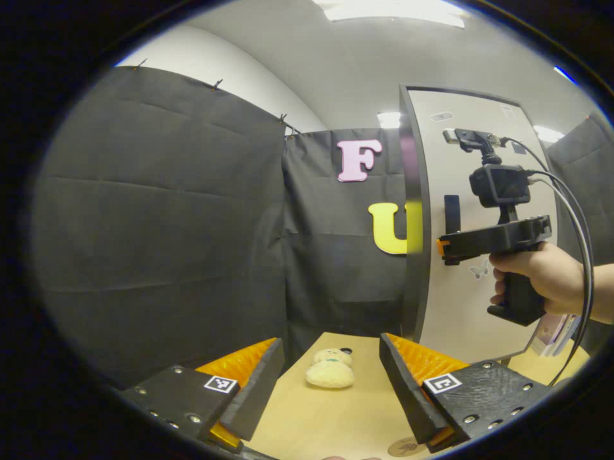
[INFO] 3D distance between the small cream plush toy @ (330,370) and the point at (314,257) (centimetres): 71.5
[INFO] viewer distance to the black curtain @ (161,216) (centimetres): 63.2
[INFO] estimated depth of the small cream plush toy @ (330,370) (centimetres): 50.7
